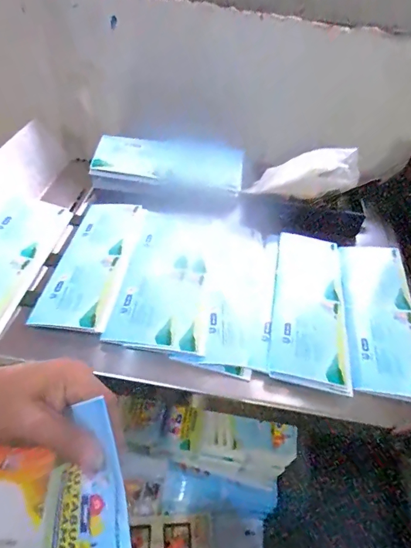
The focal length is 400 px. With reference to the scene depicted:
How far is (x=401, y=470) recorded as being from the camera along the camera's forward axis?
878mm

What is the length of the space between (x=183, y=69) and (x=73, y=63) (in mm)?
274

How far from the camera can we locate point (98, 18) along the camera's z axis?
2.853ft

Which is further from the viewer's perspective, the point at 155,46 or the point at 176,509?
the point at 176,509

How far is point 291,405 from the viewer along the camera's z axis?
0.537 meters

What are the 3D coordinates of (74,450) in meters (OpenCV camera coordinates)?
(-0.092, 0.124, 0.280)

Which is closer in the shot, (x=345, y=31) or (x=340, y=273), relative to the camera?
(x=340, y=273)

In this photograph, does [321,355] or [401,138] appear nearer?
[321,355]

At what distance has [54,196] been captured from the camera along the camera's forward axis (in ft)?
2.647

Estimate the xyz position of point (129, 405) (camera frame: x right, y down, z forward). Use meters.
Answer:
(-0.196, 0.337, 1.026)

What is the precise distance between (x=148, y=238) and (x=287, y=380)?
34.7 cm

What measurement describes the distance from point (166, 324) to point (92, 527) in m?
0.325

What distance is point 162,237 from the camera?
72.2 cm

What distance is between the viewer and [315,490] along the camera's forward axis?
980 mm

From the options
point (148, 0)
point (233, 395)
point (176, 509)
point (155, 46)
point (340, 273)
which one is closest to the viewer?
point (233, 395)

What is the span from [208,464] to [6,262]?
30.32 inches

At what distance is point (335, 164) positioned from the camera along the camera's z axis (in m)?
0.774

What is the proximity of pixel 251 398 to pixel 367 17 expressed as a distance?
0.833 m

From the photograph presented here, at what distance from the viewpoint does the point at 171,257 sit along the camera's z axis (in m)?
0.679

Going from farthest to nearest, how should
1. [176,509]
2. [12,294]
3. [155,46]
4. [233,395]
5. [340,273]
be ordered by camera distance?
[176,509], [155,46], [340,273], [12,294], [233,395]

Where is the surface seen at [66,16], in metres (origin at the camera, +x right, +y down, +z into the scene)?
(-0.305, -0.564, 0.864)

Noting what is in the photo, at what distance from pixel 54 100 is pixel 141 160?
0.373 metres

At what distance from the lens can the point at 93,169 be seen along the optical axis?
2.707ft
